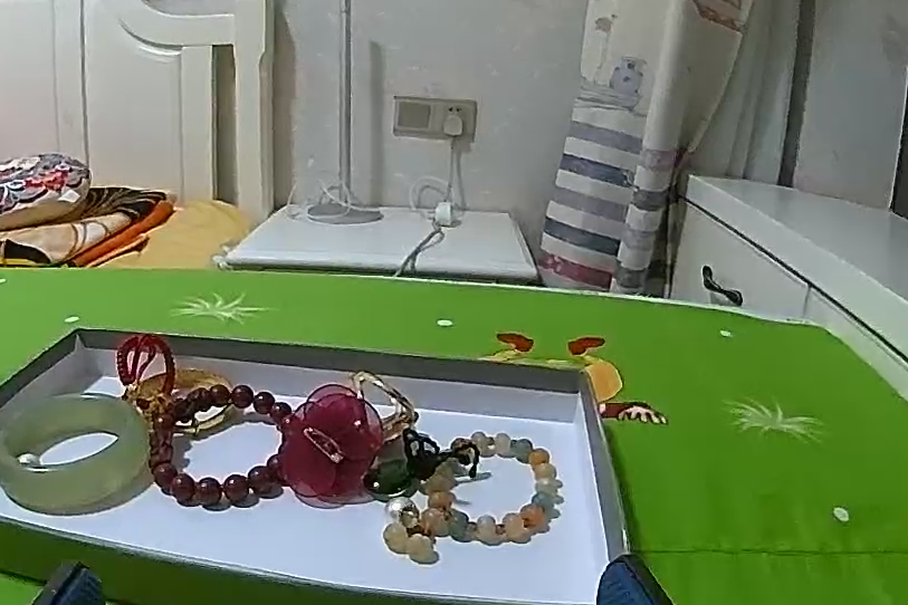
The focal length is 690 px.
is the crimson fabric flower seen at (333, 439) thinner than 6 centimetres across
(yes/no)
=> Yes
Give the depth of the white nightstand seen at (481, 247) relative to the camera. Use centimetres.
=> 119.6 centimetres
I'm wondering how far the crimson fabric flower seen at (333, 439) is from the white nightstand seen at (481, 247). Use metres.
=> 0.975 metres
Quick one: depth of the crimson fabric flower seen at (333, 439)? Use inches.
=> 11.4 inches
